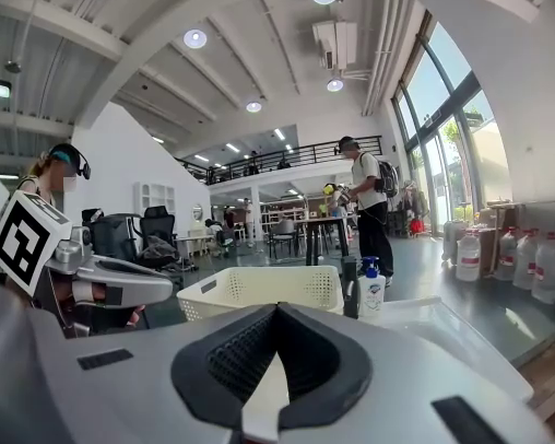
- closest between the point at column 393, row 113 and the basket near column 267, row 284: basket near column 267, row 284
